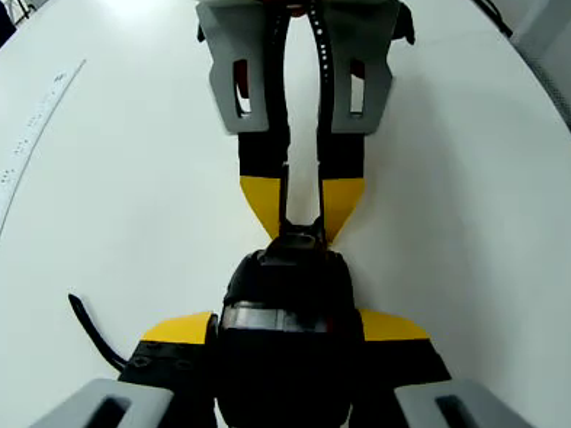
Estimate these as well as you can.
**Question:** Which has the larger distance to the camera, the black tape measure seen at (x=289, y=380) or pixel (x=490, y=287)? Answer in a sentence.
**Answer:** Pixel (x=490, y=287), it's more distant.

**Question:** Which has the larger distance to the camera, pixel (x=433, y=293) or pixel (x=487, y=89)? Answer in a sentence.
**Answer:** Pixel (x=487, y=89), it's more distant.

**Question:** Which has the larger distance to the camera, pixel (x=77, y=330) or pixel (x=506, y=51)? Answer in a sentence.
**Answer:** Pixel (x=506, y=51), it's more distant.

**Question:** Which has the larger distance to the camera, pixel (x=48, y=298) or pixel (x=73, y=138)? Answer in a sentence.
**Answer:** Pixel (x=73, y=138), it's more distant.

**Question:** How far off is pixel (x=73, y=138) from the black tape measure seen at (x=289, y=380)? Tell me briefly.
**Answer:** About 0.301 m, straight-line.

